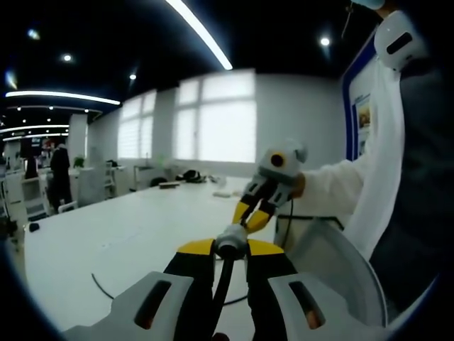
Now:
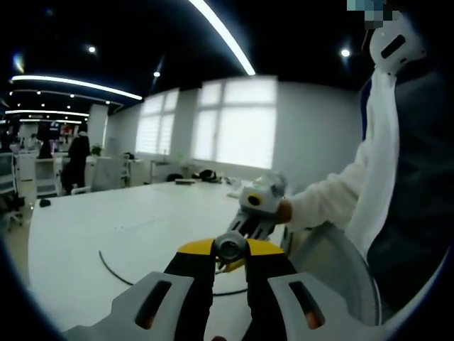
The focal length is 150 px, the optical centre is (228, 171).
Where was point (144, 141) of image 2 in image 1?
[125, 147]
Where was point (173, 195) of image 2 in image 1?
[159, 200]
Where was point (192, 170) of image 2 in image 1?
[175, 171]
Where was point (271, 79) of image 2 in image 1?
[248, 73]
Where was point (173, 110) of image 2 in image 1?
[152, 112]
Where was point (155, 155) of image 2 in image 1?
[138, 160]
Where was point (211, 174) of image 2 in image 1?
[194, 174]
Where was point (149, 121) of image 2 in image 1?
[128, 125]
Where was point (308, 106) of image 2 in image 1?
[288, 96]
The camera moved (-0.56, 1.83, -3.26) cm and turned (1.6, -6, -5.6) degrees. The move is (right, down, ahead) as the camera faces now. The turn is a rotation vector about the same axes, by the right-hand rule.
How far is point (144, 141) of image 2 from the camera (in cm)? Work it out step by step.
Same point in image 1: (125, 147)
Lens distortion: too large to triangulate
Depth by eye ≈ 366.0 cm
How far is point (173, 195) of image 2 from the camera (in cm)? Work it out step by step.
Same point in image 1: (159, 200)
Lens distortion: too large to triangulate
Depth by eye ≈ 110.2 cm
